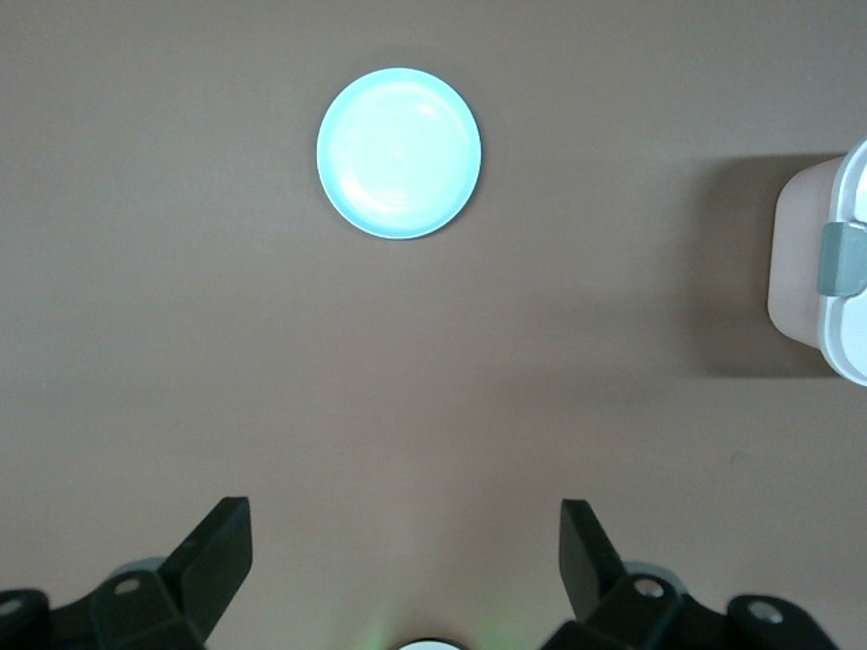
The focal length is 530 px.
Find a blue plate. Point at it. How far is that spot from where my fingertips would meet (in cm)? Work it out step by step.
Where the fingertips would meet: pixel (404, 529), depth ≈ 16.4 cm
Blue plate: pixel (398, 148), depth ≈ 59.8 cm
Forward = object depth - fingertip depth = 59.8 - 16.4 = 43.4 cm
Right of the fingertips ≈ -3.4 cm
Down from the fingertips ≈ -27.1 cm
Distance = √(forward² + right² + down²) = √(43.4² + (-3.4)² + (-27.1)²) = 51.3 cm
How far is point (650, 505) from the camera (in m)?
0.66
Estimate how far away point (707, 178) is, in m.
0.60
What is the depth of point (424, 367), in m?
0.65
